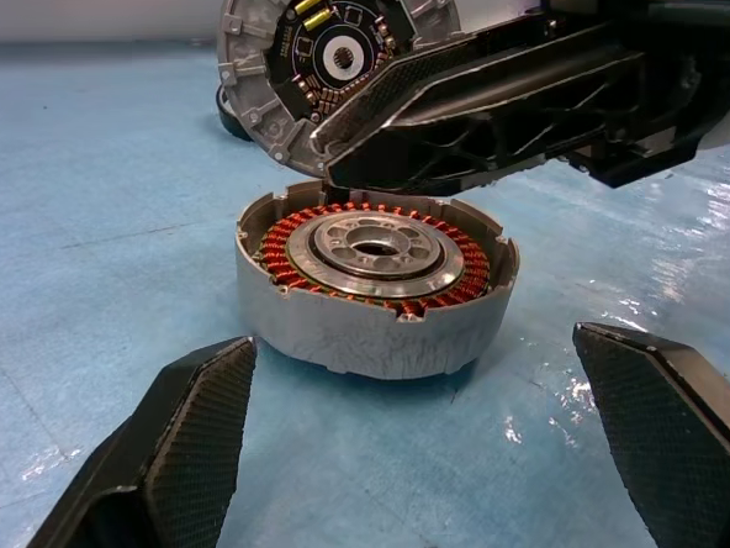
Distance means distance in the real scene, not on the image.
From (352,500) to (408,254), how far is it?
7.5 centimetres

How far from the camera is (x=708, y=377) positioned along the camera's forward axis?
0.072 metres

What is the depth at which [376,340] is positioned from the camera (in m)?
0.124

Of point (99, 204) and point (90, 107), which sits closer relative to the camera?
point (99, 204)

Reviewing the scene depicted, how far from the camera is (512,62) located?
4.08 inches

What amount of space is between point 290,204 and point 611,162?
0.348ft

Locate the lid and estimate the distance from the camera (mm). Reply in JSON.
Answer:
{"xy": [331, 57], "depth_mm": 172}

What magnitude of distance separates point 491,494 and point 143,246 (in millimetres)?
149

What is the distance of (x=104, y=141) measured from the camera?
0.851 feet

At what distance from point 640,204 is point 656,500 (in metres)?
0.257

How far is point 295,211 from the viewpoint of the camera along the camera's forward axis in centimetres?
18.1

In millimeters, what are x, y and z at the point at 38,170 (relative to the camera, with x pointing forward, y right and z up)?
(223, -150, 48)

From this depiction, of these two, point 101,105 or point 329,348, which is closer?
point 329,348

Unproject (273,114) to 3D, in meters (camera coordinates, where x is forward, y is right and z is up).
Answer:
(0.174, -0.033, 0.057)

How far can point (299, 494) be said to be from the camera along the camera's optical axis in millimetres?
111

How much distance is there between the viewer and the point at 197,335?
0.496 feet

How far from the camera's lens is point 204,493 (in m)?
0.075

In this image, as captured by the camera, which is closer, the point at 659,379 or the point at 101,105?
the point at 659,379

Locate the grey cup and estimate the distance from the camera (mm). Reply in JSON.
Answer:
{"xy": [370, 338], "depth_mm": 124}
